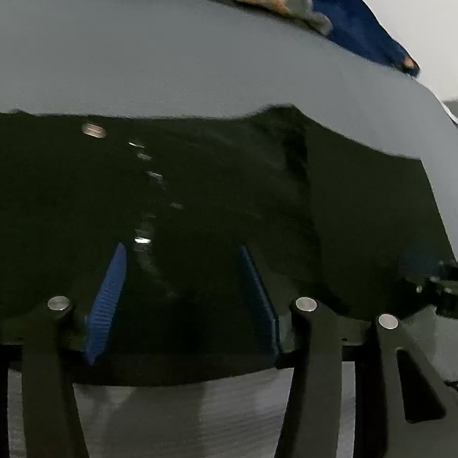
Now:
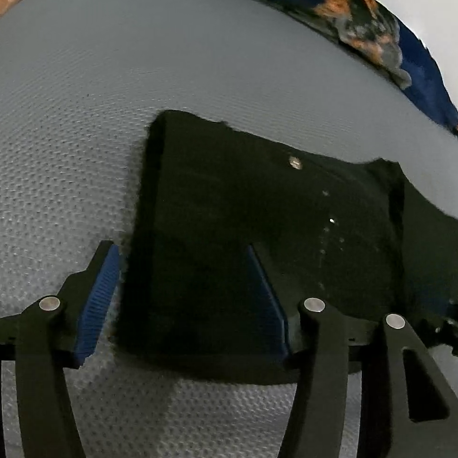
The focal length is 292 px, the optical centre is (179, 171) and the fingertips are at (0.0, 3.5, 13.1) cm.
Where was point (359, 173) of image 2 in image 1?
[234, 128]
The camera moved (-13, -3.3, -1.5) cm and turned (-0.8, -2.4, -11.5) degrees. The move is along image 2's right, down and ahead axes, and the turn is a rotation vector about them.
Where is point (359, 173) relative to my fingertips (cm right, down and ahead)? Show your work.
In image 1: (234, 128)
Lens distortion: too large to triangulate
Depth ≈ 26.9 cm
Right of the camera ≈ 19.2 cm
Down from the camera ≈ 0.2 cm
Offset = (right, down, depth) − fingertips = (19.2, 0.2, 26.9) − (0.0, 3.5, 13.1) = (19.2, -3.3, 13.8) cm
Between the fingers? no
